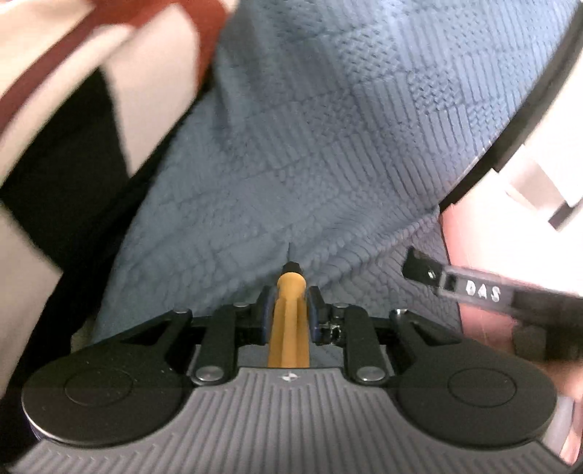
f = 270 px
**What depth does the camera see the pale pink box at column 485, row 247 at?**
About 11 inches

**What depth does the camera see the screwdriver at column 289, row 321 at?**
About 5 inches

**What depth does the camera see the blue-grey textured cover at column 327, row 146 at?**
About 12 inches

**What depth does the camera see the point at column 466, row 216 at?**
About 13 inches

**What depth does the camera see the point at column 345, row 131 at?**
About 11 inches

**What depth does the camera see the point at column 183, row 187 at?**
About 9 inches

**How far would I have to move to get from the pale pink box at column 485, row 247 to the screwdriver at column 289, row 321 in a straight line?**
About 11 inches

